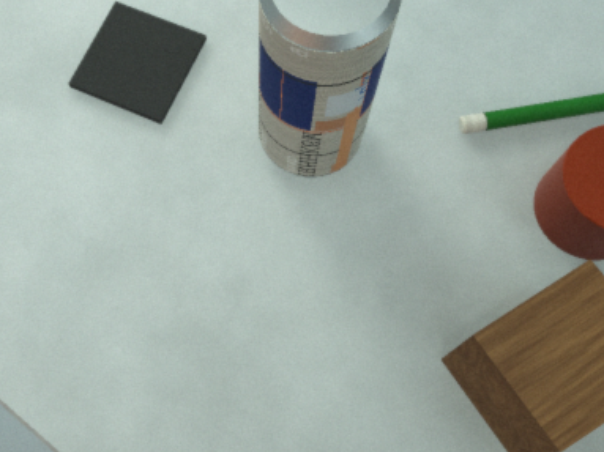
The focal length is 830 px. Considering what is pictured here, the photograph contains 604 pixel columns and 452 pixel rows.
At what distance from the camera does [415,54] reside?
1.484 feet

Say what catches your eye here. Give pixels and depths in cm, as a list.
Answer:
- can [322,46]: 30.3 cm
- pen [571,107]: 43.7 cm
- tile [137,62]: 43.9 cm
- block [560,364]: 34.2 cm

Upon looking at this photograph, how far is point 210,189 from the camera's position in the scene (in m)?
0.42

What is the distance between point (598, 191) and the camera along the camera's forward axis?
1.268 feet

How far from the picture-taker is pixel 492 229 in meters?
0.42

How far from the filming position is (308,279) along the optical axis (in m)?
0.41

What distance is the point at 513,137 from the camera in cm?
44.0

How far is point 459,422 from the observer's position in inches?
15.53

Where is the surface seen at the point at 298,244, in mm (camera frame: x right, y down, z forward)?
(-2, 9, 417)

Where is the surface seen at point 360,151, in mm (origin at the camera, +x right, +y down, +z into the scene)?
(29, -38, 434)

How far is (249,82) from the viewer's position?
1.453 feet
